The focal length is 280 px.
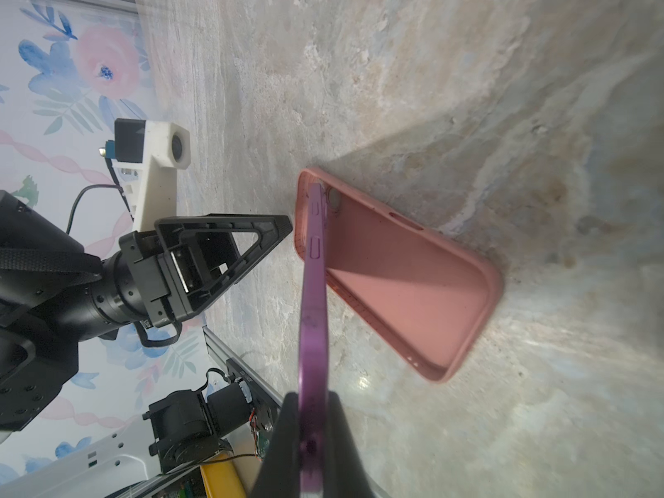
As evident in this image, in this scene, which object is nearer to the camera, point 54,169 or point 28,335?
point 28,335

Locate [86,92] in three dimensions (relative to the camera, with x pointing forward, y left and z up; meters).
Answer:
(0.562, 0.530, 0.317)

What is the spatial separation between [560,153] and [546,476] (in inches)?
5.09

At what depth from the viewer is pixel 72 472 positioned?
0.305m

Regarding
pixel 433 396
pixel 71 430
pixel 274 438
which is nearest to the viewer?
pixel 274 438

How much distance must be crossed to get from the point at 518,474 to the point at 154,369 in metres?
0.724

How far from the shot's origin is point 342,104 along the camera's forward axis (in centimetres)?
17.9

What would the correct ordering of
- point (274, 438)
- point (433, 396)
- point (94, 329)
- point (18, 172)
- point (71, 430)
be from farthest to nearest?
point (71, 430) > point (18, 172) > point (94, 329) > point (433, 396) > point (274, 438)

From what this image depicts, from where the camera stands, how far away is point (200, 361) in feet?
2.291

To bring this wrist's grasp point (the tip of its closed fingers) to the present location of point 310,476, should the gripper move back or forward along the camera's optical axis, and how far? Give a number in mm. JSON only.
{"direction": "back", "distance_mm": 20}

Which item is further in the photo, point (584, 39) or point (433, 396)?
point (433, 396)

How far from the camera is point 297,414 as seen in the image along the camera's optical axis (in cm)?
7.8

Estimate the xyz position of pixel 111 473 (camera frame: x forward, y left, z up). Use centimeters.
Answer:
(32.7, 27.5, -26.3)

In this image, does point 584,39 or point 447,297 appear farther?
point 447,297

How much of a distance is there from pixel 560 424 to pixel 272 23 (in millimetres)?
290

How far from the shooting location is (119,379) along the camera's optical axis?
22.99 inches

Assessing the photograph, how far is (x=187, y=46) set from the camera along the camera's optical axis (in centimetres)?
38.1

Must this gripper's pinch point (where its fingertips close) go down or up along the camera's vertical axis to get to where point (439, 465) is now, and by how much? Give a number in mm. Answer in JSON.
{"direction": "down", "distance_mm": 75}

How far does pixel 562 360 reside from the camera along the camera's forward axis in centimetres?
11.8

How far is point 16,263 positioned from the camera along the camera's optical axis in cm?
16.2

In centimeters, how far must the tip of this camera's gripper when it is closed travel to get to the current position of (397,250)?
9.9

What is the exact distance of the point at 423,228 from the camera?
0.152 meters

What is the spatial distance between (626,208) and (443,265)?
6.5 cm

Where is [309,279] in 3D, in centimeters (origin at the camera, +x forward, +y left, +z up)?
(9.3, 0.8, -0.9)

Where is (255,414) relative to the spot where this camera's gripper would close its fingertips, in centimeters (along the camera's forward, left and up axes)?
(34.8, 11.5, -20.0)

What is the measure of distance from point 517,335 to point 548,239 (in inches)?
1.66
